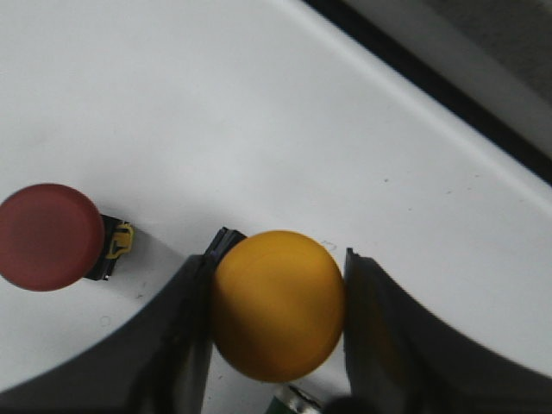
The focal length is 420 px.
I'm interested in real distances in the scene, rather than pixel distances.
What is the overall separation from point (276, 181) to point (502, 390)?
193 millimetres

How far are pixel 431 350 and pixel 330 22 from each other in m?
0.24

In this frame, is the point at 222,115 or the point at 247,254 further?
the point at 222,115

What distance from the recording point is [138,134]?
23.4 cm

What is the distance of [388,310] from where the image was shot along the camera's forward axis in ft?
0.29

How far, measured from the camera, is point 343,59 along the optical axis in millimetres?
268

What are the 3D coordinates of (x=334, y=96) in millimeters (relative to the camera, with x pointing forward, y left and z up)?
(263, -36, 57)

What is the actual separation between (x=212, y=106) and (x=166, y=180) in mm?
51

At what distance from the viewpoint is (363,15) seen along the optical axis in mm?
263

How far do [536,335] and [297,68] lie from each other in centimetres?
22.6

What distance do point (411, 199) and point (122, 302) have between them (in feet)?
0.58

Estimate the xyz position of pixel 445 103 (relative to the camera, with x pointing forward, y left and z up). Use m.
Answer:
(0.277, -0.110, 0.055)

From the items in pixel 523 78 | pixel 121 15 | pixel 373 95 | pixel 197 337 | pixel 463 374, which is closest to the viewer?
pixel 463 374

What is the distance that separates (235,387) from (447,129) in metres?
0.20

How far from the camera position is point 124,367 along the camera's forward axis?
0.07 m

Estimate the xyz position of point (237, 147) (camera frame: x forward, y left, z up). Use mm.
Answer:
(246, 23, 24)

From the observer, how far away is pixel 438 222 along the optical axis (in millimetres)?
266

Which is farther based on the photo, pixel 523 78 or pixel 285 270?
pixel 523 78

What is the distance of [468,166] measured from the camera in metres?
0.28

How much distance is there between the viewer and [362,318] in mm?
103

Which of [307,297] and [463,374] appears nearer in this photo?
[463,374]

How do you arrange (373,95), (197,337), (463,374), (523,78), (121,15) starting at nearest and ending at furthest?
(463,374)
(197,337)
(523,78)
(121,15)
(373,95)

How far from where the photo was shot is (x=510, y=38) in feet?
0.66
